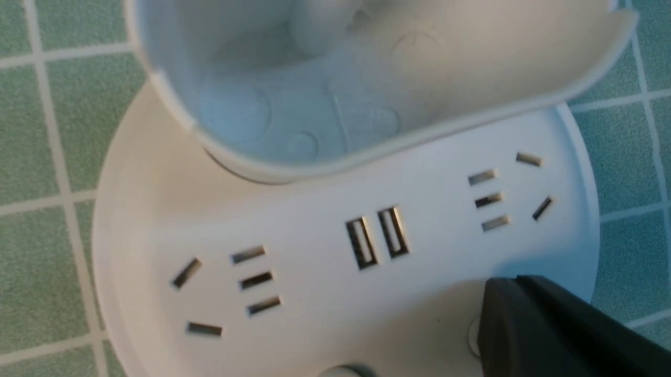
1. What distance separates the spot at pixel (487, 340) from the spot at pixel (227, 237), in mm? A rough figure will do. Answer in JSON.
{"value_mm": 68}
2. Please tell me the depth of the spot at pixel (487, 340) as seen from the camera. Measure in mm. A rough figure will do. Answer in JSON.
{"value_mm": 113}
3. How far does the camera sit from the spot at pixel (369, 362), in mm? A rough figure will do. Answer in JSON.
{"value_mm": 125}
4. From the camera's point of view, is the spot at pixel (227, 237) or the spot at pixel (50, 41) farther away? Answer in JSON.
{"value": "spot at pixel (50, 41)"}
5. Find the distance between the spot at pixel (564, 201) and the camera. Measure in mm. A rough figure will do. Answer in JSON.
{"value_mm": 135}
